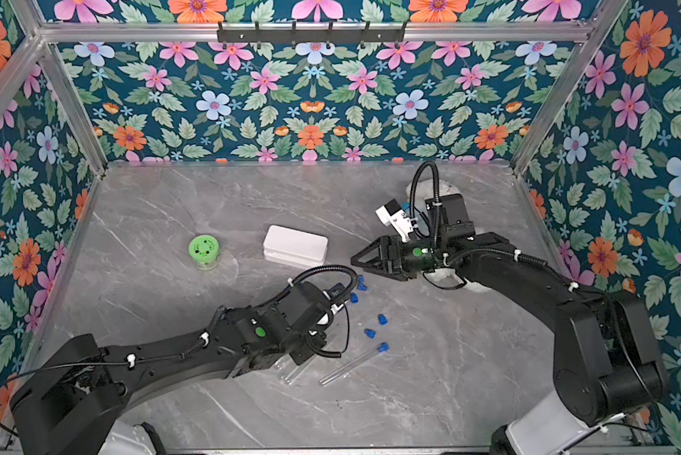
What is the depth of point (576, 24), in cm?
94.2
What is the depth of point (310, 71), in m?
1.051
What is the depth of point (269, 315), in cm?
65.0
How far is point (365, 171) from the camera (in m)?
1.218
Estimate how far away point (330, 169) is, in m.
1.224
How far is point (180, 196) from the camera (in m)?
1.163
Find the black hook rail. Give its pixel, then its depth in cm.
(366, 33), 93.4 cm
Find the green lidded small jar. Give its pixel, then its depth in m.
(203, 249), 0.993 m
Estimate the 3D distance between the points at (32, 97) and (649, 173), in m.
1.271
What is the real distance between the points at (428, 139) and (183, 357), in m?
0.921
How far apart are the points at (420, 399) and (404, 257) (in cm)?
28.4
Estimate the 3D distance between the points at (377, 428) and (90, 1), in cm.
101.3
